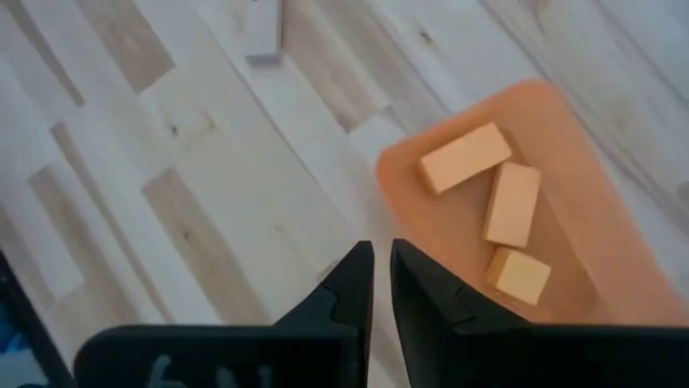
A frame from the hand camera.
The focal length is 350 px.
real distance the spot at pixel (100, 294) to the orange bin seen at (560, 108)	42.6 centimetres
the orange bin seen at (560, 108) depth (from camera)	28.1 centimetres
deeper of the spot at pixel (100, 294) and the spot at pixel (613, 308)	the spot at pixel (100, 294)
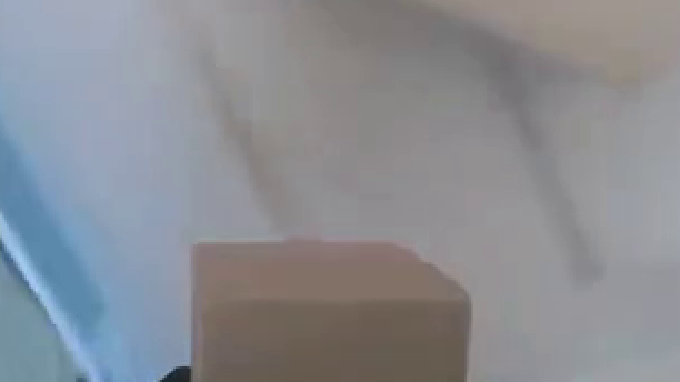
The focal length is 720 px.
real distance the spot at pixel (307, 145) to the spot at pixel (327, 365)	7.5 centimetres
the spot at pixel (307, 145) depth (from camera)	14.5 centimetres
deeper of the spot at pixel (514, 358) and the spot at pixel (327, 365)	the spot at pixel (514, 358)
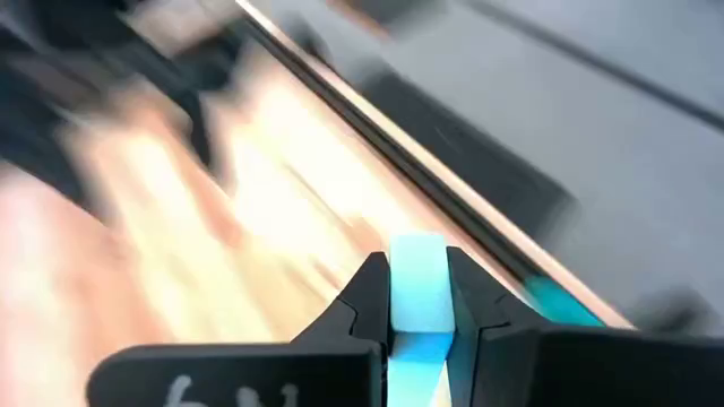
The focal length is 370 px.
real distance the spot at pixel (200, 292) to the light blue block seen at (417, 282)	40.1 centimetres
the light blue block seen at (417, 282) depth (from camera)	8.7 centimetres
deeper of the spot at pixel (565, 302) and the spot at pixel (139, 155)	the spot at pixel (139, 155)
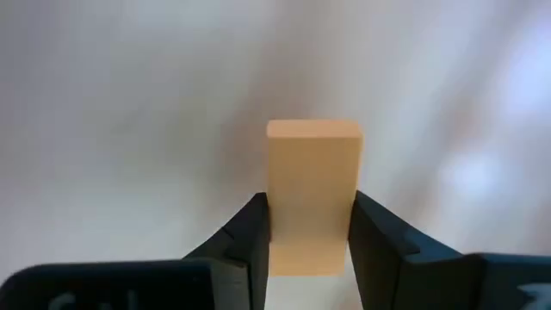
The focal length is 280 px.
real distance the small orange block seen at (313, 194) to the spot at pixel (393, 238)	3.2 centimetres
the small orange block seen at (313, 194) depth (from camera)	9.5 centimetres
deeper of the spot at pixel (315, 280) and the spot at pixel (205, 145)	the spot at pixel (315, 280)
